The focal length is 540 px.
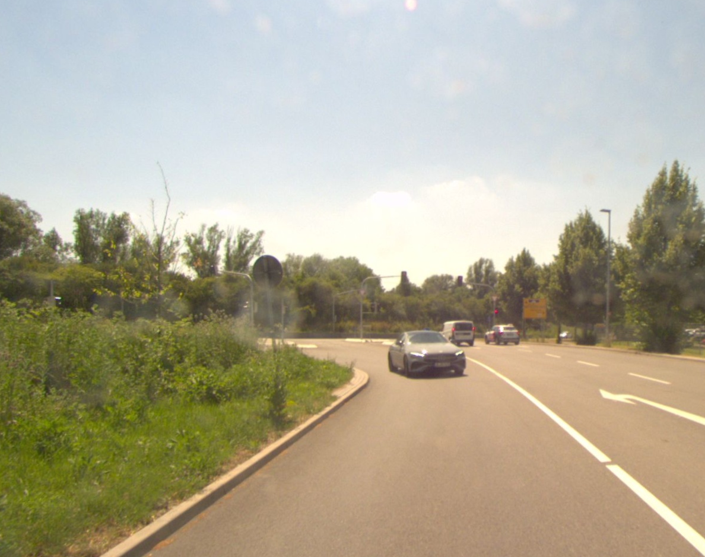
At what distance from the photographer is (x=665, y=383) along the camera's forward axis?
484 inches

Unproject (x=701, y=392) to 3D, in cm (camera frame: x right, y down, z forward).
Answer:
(766, 246, 1035)

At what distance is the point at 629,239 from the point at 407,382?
1476 cm

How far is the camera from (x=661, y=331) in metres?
22.0

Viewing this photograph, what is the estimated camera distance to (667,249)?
2257 cm

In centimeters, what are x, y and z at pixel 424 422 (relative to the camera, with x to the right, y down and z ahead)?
(131, 252, 919)

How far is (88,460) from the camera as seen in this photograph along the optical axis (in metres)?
6.37

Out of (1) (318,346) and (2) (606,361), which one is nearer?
(2) (606,361)

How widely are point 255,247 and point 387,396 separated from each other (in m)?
68.5

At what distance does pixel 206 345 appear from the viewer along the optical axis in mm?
14110

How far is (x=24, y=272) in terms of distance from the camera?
57476 mm

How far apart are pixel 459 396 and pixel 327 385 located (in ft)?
10.2

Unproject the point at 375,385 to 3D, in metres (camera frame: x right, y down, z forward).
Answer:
(0.79, 3.09, 15.47)

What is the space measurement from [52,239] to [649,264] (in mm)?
68225

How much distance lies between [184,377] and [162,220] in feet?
11.9

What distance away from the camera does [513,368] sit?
61.3 feet

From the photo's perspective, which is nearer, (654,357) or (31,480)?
(31,480)

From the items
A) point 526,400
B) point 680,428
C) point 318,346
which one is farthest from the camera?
point 318,346

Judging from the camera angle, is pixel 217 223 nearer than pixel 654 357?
No

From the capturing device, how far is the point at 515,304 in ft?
206

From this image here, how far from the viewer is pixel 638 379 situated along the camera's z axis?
43.5ft

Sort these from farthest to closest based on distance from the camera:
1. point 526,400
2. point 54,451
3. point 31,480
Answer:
point 526,400 → point 54,451 → point 31,480

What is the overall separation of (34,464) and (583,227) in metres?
38.3
